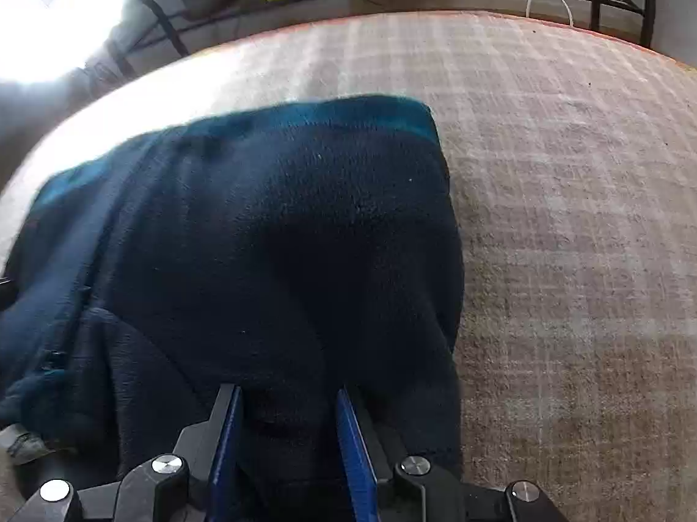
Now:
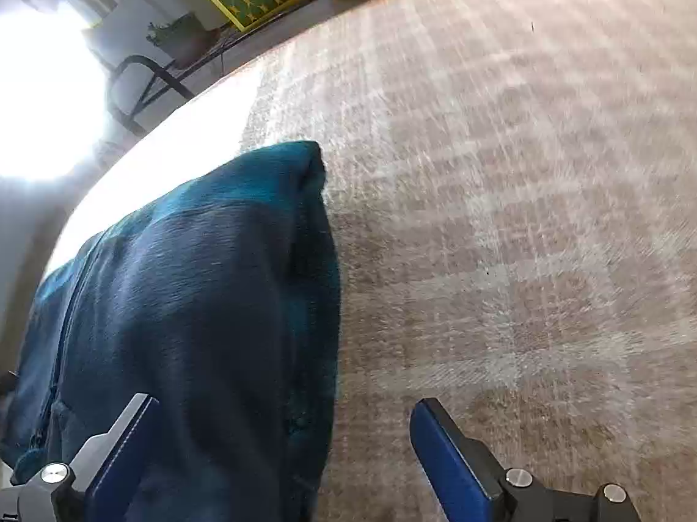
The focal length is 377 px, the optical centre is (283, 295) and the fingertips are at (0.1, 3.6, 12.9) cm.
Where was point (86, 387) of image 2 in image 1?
[163, 292]
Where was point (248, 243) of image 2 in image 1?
[436, 172]
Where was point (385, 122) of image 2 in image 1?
[471, 115]
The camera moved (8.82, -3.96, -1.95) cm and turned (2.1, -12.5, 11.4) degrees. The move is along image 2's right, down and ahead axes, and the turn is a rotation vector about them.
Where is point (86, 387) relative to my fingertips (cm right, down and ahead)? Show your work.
In image 1: (163, 292)
Lens distortion: too large to triangulate
Depth by eye ~ 16.7 cm
Right of the camera ~ -9.9 cm
Down from the camera ~ 4.6 cm
Offset = (right, down, depth) - fingertips = (-9.9, 4.6, 16.7) - (0.1, 3.6, 12.9) = (-10.0, 1.0, 3.8) cm
Between the fingers? no
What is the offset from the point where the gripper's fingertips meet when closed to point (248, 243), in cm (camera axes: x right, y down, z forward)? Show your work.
In image 1: (436, 172)
Lens distortion: large, but it has little effect on this depth
Corrected for the turn = (436, 172) rotated by (-2.1, 12.5, -11.4) degrees = (509, 135)
Shift in x = 509 - 248 = 261 px
Pixels from centre = 509 - 283 = 226 px
Depth = (focal length * move right - pixels from centre * move ahead) / shift = (377 * 8.82 - 226 * (-1.95)) / 261 = (3325.14 - (-440.7)) / 261 = 3765.84 / 261 = 14.4 cm
Right of the camera = (x - centre x) * depth / focal length = (248 - 283) * 14.4 / 377 = -1.3 cm
Down from the camera = (y - centre y) * depth / focal length = (243 - 295) * 14.4 / 377 = -2.0 cm
Offset = (right, down, depth) - fingertips = (-1.3, -2.0, 14.4) - (0.1, 3.6, 12.9) = (-1.4, -5.6, 1.5) cm
Between the fingers? no
